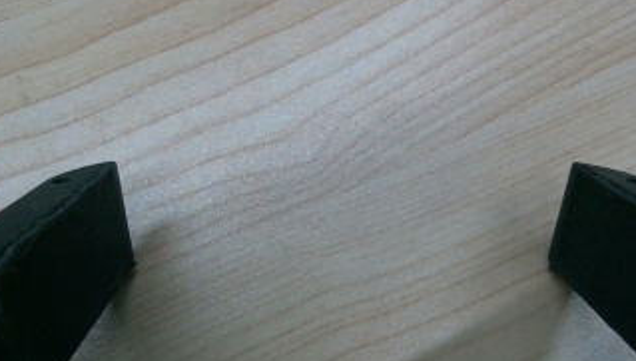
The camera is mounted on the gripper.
Give me the range from the camera to the surface at (577, 338). I need it in millimetres.
91
How far into the scene is the surface at (471, 92), counting from the camera in millimetres?
114
What distance separates the surface at (577, 338) from the surface at (130, 108) in millimetres?
117
